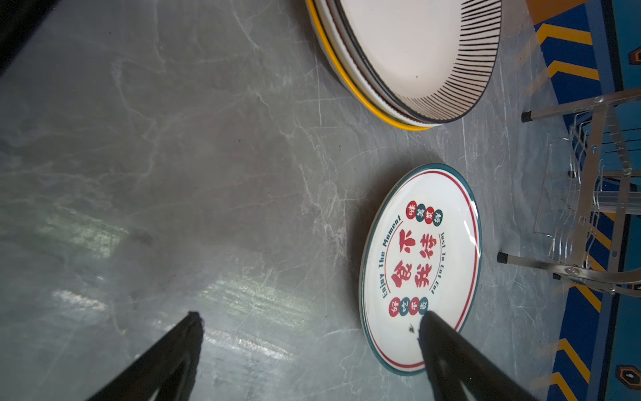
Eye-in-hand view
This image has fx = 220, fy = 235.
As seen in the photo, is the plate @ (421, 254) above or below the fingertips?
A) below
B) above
B)
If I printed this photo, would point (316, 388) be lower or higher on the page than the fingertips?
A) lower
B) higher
A)
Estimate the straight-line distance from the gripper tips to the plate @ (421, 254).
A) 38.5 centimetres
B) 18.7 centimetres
B)
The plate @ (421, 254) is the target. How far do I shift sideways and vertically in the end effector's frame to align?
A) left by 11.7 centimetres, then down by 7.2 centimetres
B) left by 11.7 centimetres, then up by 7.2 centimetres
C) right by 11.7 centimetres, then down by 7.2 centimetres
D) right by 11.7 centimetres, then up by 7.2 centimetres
C)
